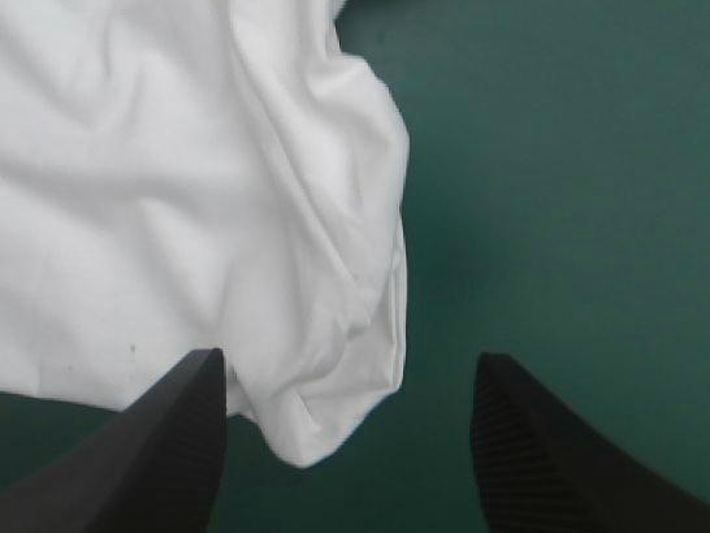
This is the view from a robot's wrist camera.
Say the depth of the shirt @ <317, 427>.
a. 10in b. 14in
a. 10in
Tell me the distance between the camera and pixel <206, 506>.
a. 1in b. 2in c. 4in
c. 4in
What's the depth of pixel <169, 490> in this frame?
a. 4in b. 7in c. 1in d. 2in
a. 4in
In this picture, how far from the camera is pixel <337, 394>?
a. 25in b. 10in c. 16in
b. 10in
Let me know the depth of pixel <228, 24>.
a. 1in b. 9in c. 2in d. 4in
b. 9in
Estimate depth: pixel <427, 143>.
a. 6in b. 2in c. 4in d. 10in
d. 10in
How far into the scene is pixel <438, 430>, counting from the camera?
a. 46in b. 22in c. 10in
c. 10in
